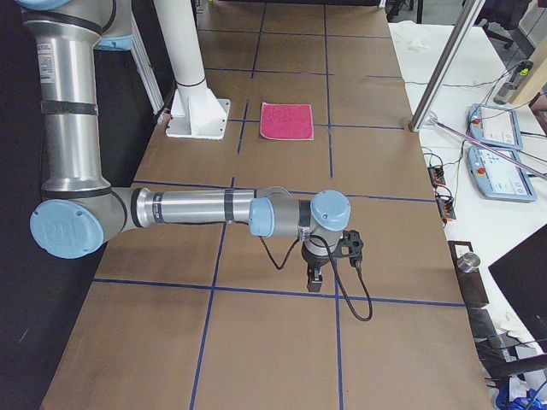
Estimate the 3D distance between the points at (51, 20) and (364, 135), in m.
1.202
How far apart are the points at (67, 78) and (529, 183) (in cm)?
167.9
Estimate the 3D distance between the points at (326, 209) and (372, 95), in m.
1.217
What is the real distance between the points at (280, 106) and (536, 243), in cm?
112.1
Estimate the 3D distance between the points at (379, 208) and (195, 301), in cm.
74.1
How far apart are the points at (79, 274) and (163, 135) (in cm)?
66.0
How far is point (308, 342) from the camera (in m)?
0.928
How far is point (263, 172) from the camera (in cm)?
129.5
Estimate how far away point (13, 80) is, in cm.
74.3
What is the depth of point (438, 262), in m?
1.070
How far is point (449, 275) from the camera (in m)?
1.044
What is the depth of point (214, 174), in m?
1.290
